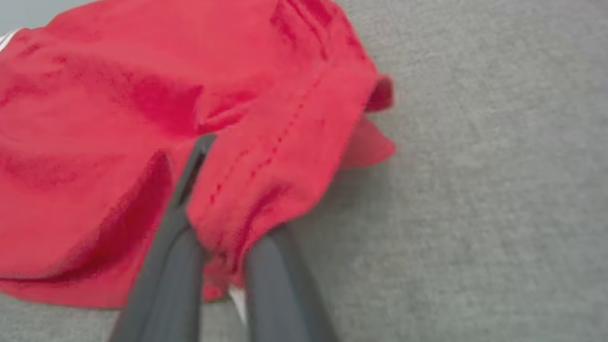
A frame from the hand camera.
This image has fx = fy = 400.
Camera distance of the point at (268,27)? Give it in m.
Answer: Maybe 0.203m.
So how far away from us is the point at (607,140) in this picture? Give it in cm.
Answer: About 13.4cm from the camera.
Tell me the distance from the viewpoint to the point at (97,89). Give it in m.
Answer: Close to 0.203m.
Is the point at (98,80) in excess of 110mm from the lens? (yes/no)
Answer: yes
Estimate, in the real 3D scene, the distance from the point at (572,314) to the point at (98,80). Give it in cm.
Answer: approx 21.8cm
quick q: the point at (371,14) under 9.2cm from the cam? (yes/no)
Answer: no
